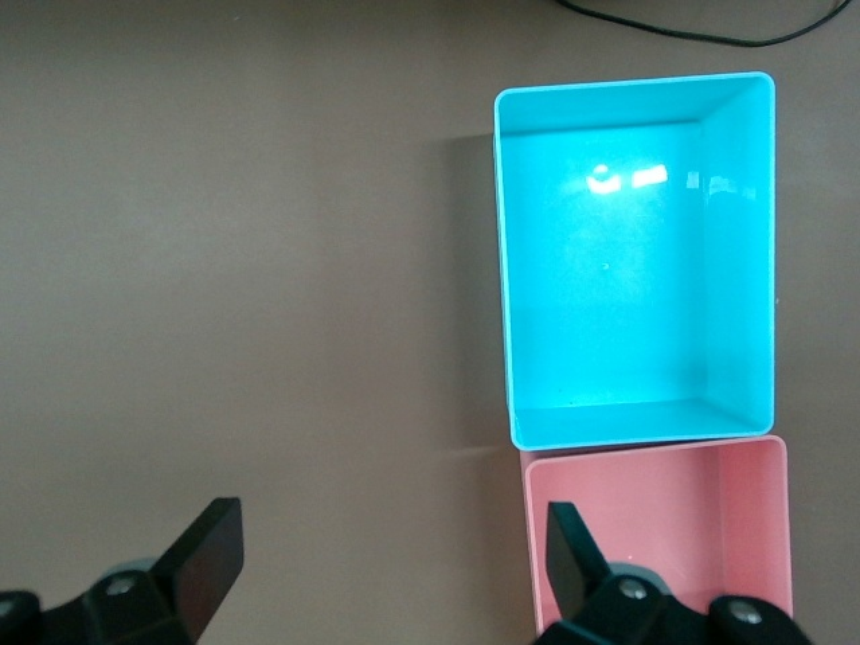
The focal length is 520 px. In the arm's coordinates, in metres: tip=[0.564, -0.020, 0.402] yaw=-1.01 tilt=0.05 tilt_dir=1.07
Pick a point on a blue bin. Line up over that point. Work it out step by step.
Blue bin: pixel (504, 269)
Where the gripper would land: (429, 353)
Offset right in the picture ~ 0.071 m
Offset up in the picture ~ 0.087 m
Picture right, in the arm's axes = (cos(yaw), sin(yaw)) = (cos(-1.01), sin(-1.01)) = (0.532, -0.847)
Picture up, in the arm's axes = (-sin(yaw), cos(yaw)) = (0.847, 0.532)
Move = offset right * picture right + offset up * picture up = 0.071 * (0.532, -0.847) + 0.087 * (0.847, 0.532) = (0.111, -0.014) m
New position = tip + move = (0.564, -0.020) + (0.111, -0.014) = (0.675, -0.034) m
Distance to move = sqrt(0.111**2 + (-0.014)**2) = 0.112 m
Lined up already (within 0.02 m)? 0.112 >= 0.02, so no
